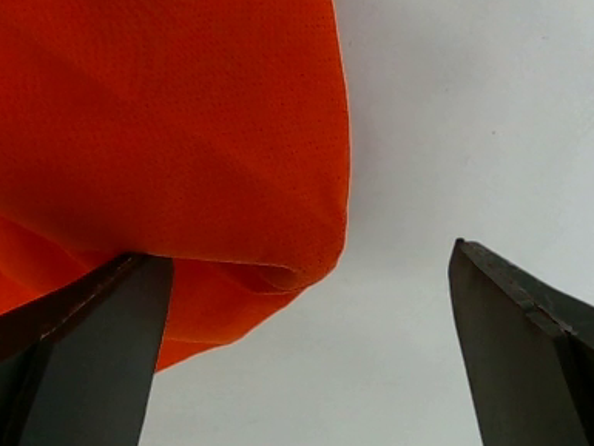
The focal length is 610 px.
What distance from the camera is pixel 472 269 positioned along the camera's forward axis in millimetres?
128

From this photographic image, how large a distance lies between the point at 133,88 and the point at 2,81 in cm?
2.8

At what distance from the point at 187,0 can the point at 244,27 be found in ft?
0.052

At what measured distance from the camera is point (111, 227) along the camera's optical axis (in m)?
0.140

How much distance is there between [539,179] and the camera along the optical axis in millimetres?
238

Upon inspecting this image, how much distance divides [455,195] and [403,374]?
4.18 inches

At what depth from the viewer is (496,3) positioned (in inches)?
6.97

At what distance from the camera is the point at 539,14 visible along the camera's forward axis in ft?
0.609

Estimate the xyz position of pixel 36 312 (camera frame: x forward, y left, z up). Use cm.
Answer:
(9.9, 4.2, -1.4)

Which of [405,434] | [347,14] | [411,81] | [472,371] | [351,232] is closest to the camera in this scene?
[472,371]

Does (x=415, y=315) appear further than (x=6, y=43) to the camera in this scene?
Yes

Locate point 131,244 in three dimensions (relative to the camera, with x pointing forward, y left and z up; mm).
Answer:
(145, 39, -5)

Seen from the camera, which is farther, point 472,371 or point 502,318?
point 472,371

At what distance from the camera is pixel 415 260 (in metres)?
0.241

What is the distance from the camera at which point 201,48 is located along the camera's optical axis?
0.464ft

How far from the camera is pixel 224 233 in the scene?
156mm

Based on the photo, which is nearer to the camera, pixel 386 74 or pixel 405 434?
pixel 386 74

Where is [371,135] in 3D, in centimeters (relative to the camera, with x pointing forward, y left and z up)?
(19.2, -2.4, 2.8)

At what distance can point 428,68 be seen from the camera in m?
0.183

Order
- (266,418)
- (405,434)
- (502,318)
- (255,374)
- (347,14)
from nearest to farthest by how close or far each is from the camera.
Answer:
(502,318)
(347,14)
(255,374)
(266,418)
(405,434)

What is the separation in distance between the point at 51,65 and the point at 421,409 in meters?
0.264

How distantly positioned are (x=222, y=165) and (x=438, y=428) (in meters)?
0.247

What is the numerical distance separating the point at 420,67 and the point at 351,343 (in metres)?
0.126
